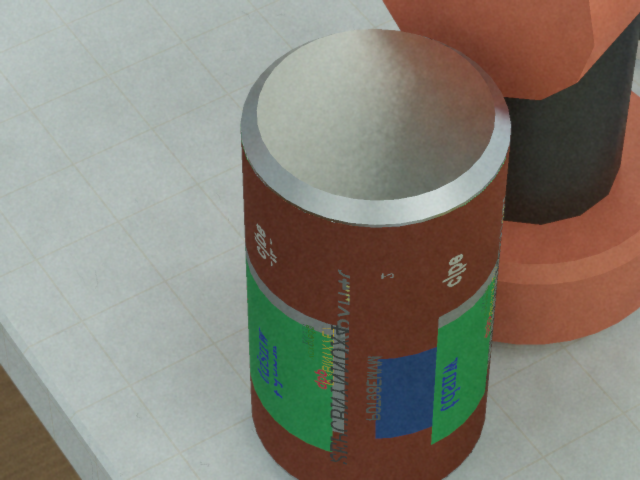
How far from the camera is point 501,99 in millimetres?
568

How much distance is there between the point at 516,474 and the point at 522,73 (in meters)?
0.118

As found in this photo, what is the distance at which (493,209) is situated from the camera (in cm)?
56.3

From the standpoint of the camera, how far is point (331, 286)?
562mm

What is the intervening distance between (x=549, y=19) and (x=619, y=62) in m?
0.053

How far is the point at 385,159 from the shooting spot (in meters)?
0.550

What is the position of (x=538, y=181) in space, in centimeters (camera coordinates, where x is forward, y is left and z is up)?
(63.9, -6.1, 1.6)

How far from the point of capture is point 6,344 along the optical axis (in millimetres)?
682

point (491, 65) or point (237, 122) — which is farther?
point (237, 122)

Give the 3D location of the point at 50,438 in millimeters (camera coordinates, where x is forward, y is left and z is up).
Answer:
(1561, 182, -134)

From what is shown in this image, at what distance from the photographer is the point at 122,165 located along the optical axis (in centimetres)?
71.5

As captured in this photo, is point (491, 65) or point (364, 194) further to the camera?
point (491, 65)

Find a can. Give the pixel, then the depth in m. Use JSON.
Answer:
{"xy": [372, 254], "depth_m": 0.550}

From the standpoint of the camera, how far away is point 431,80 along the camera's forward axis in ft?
1.863

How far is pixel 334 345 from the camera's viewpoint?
579 millimetres

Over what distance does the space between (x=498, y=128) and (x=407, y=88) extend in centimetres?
2.5

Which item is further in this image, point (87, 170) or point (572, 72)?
point (87, 170)

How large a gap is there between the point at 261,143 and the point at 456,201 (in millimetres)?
49
